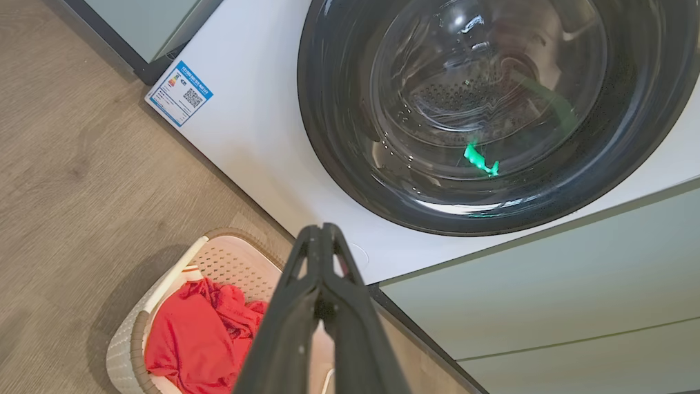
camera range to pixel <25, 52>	18.1 inches.
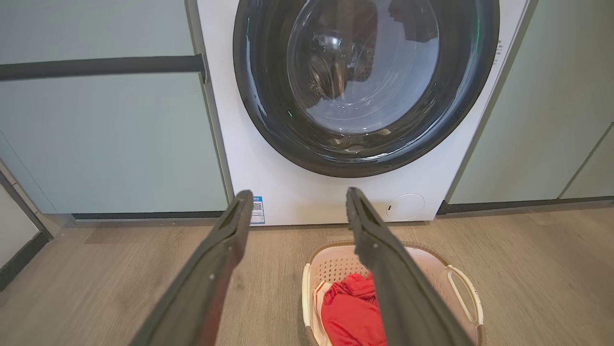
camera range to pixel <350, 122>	21.2 inches.
